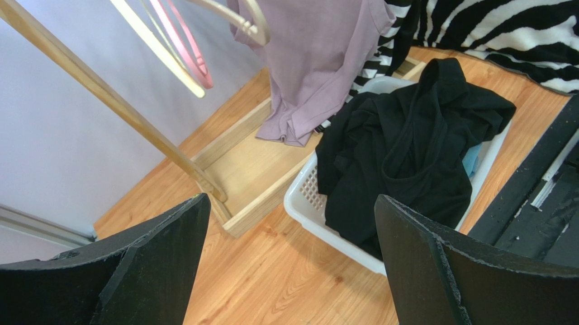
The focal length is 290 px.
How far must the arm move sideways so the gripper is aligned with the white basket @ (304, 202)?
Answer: 19mm right
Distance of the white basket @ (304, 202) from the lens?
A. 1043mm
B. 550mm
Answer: B
